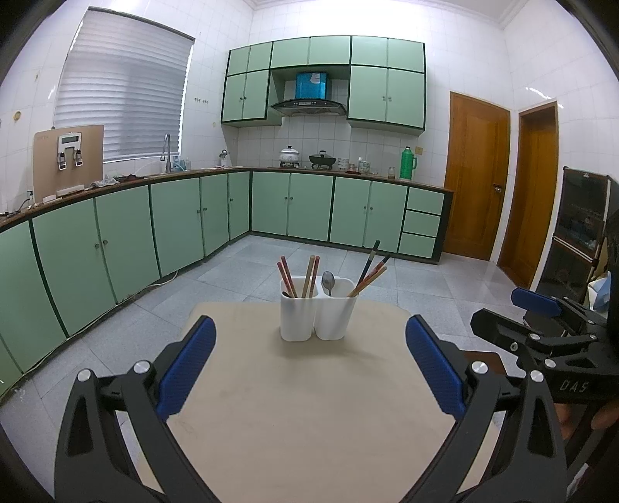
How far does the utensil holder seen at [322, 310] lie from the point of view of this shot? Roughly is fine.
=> 0.5 m
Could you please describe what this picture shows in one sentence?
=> A black gripper with blue pads reaches over a beige table holding white containers of utensils, in a tiled kitchen with green cabinets and brown wooden doors.
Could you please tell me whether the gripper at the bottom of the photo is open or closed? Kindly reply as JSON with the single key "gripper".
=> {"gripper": "open"}
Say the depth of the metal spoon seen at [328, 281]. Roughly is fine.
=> 0.5 m
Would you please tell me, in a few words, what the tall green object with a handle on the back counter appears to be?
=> A green thermos flask
